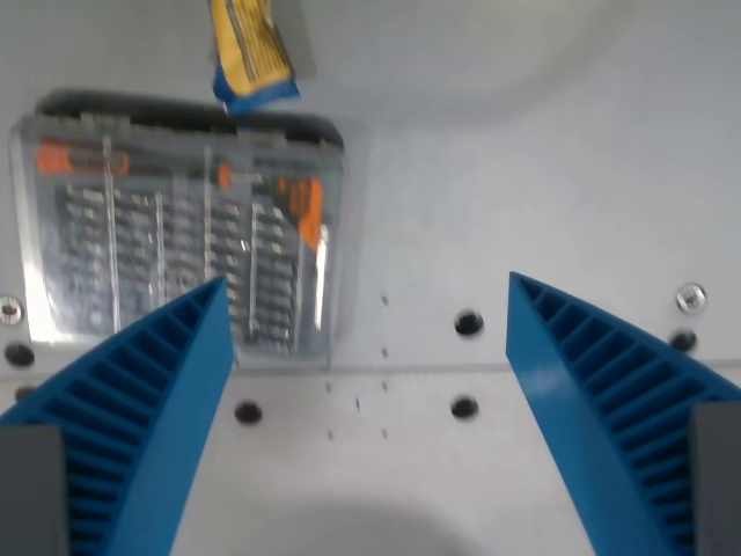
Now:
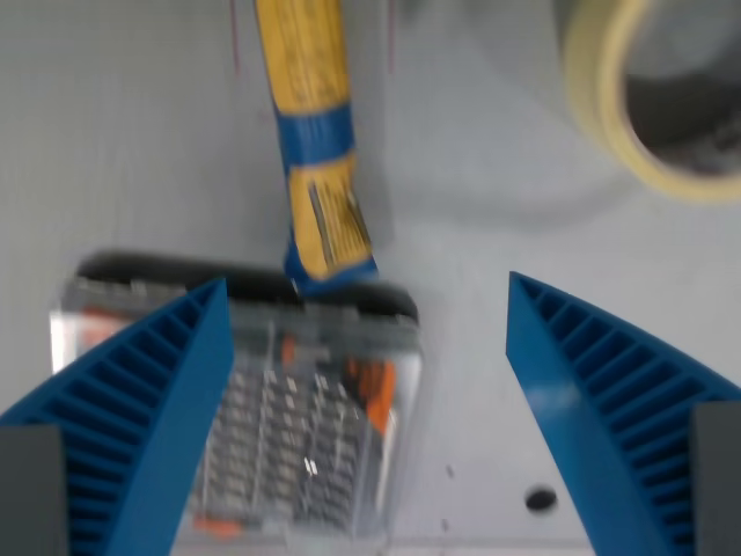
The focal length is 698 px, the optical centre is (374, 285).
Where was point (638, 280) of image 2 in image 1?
[538, 102]
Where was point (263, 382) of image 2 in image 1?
[204, 207]
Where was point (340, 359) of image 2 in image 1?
[272, 180]
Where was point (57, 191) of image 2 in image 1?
[12, 35]
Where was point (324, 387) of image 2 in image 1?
[260, 211]
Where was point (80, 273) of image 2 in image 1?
[37, 111]
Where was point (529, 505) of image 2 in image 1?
[459, 330]
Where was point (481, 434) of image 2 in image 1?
[409, 261]
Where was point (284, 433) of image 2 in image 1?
[228, 257]
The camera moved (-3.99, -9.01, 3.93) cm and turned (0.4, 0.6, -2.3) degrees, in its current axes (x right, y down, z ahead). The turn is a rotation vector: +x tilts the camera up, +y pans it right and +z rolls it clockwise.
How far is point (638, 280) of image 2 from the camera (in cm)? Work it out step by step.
In image 1: (538, 102)
Lens distortion: small
Without the rotation = (538, 102) rotated by (-0.4, -0.6, 2.3) degrees = (537, 114)
Parallax in y = 114 - 280 = -166 px
Pixels from centre = 114 - 285 = -171 px
Depth = (focal length · move down - pixels from centre · move ahead) / parallax = (698 · (-9.01) - (-171) · 3.93) / (-166) = (-6288.98 - (-672.03)) / (-166) = -5616.95 / (-166) = 33.8 cm
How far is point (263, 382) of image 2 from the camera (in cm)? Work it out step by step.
In image 1: (204, 207)
Lens distortion: small
Without the rotation = (204, 207) rotated by (-0.4, -0.6, 2.3) degrees = (200, 205)
Parallax in y = 205 - 382 = -177 px
Pixels from centre = 205 - 285 = -80 px
Depth = (focal length · move down - pixels from centre · move ahead) / parallax = (698 · (-9.01) - (-80) · 3.93) / (-177) = (-6288.98 - (-314.4)) / (-177) = -5974.58 / (-177) = 33.8 cm
